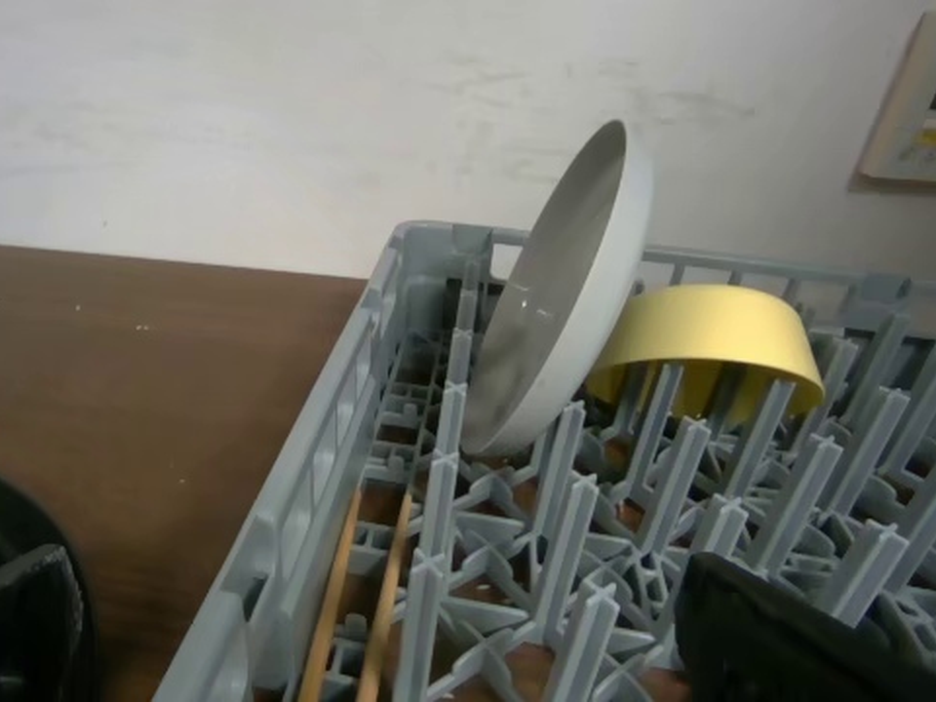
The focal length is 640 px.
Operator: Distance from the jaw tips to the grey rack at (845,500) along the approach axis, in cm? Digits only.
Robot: 21.2
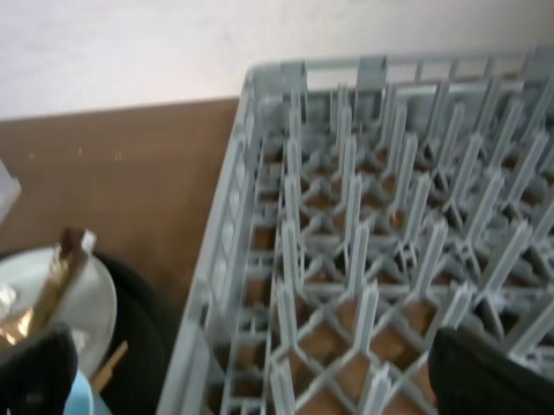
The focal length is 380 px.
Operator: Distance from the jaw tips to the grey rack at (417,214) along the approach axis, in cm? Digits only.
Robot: 22.7
